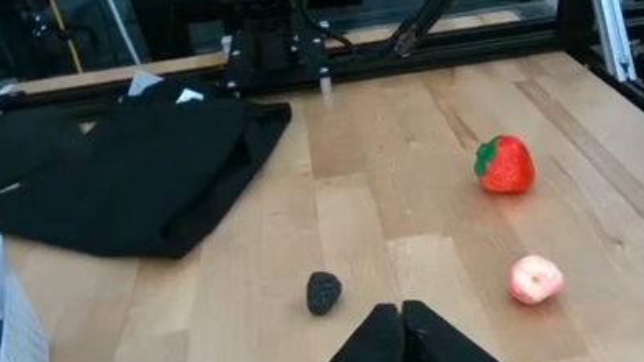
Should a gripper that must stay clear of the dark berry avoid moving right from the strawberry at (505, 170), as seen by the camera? no
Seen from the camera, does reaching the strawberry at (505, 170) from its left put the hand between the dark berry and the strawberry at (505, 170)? yes
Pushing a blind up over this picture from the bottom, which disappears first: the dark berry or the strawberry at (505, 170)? the dark berry
